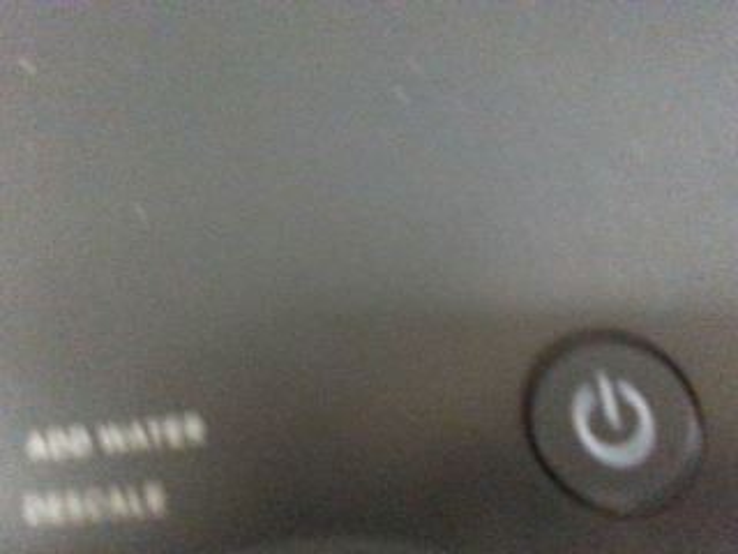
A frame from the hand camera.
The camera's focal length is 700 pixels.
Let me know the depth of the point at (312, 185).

I'd say 6.2 cm.

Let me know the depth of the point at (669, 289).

I'd say 5.5 cm.

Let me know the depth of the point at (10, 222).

I'd say 6.4 cm.

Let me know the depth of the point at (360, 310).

I'd say 5.8 cm.

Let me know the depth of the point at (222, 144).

I'd say 6.4 cm.

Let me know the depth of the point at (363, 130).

I'd say 6.2 cm.

